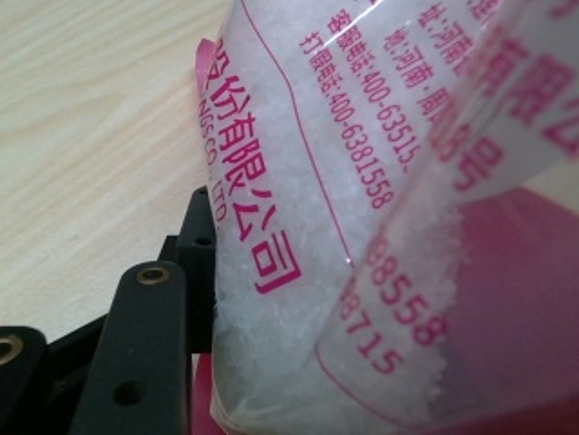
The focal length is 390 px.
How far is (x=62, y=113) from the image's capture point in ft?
0.493

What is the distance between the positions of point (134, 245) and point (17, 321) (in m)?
0.041

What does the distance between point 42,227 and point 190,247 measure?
0.257 feet

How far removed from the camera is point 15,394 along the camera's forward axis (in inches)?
1.86

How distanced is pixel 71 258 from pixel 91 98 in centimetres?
7.1

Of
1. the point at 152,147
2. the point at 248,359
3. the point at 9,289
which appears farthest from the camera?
the point at 152,147

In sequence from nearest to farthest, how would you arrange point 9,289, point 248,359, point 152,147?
point 248,359 < point 9,289 < point 152,147

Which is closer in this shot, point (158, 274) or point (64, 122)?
point (158, 274)

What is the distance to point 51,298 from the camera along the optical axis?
0.114 m

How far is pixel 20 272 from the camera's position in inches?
4.64

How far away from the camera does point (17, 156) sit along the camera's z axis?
0.140 metres

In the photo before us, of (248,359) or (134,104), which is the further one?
(134,104)

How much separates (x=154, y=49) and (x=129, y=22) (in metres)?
0.025

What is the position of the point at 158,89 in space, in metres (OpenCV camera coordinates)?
(-0.054, -0.052, 0.157)

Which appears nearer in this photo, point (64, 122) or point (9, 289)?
point (9, 289)

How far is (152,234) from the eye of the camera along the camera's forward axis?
12.5 centimetres

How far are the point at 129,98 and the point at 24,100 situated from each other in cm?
4.6

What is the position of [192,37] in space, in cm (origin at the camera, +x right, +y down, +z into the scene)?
(-4.4, -8.1, 17.2)

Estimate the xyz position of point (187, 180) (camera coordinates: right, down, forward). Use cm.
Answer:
(-3.6, -1.3, 13.6)

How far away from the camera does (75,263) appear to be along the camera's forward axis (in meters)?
0.120

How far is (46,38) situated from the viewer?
17.3 centimetres

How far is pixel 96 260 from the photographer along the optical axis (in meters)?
0.120
